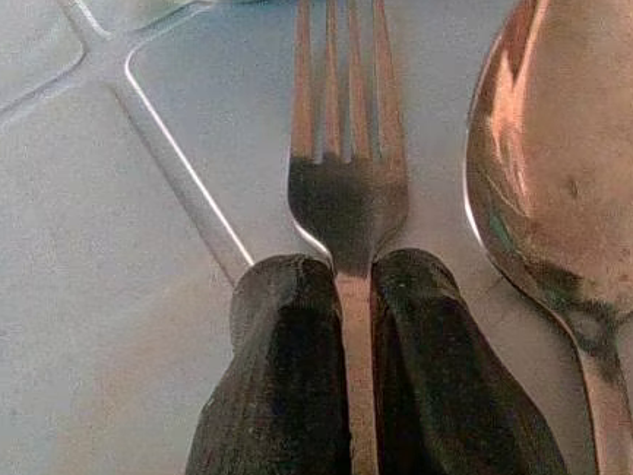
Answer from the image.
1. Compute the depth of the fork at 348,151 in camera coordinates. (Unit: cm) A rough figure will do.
12 centimetres.
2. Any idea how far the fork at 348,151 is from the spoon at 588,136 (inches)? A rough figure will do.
2 inches.
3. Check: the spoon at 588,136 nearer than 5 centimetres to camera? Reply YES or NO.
NO.
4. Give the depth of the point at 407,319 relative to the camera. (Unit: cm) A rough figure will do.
7 centimetres.
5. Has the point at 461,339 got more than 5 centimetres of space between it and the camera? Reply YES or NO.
YES.
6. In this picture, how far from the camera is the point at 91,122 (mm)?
131 millimetres.
